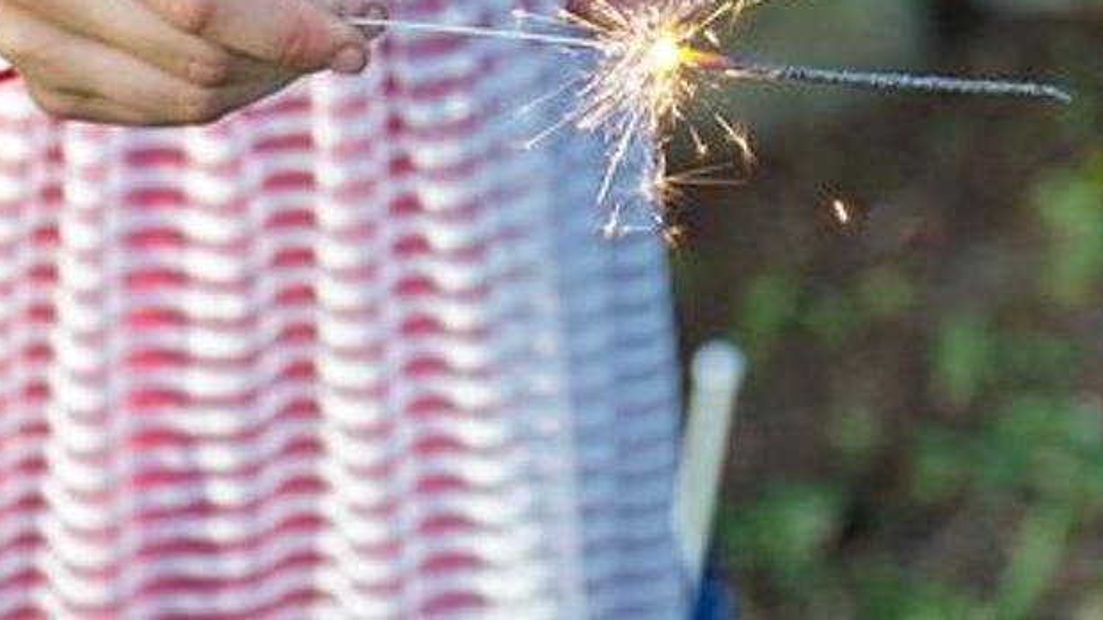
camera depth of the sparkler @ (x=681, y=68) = 106.3 cm.
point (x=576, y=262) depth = 122.0 cm.
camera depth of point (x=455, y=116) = 117.6 cm.
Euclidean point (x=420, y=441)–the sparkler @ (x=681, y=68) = 16.3 cm.
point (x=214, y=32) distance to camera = 87.9 cm.
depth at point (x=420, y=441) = 117.5 cm.
